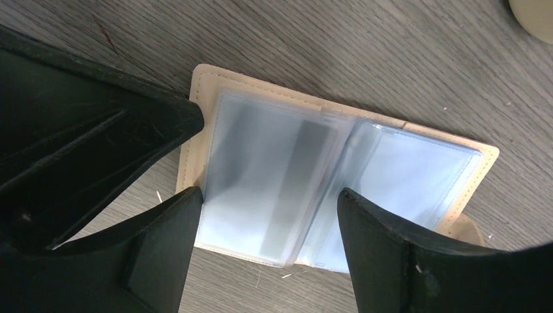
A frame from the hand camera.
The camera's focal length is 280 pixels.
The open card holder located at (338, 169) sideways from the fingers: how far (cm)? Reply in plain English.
To be in line with the open card holder located at (338, 169), the fingertips should slide 3.7 cm to the right.
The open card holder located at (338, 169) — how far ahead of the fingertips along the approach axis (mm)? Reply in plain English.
The axial distance from the jaws to the open card holder located at (338, 169) is 7 mm.
